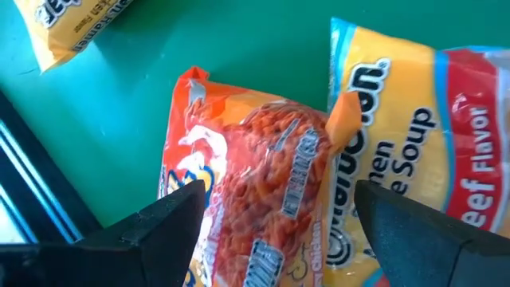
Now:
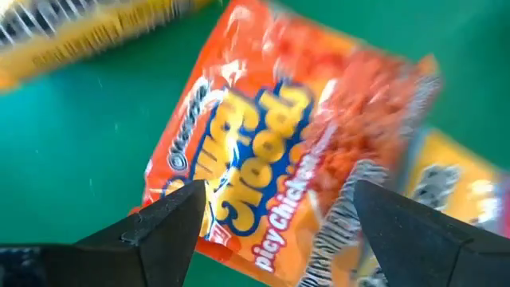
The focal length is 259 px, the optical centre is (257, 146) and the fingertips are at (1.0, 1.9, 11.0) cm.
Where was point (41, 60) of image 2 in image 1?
[80, 29]
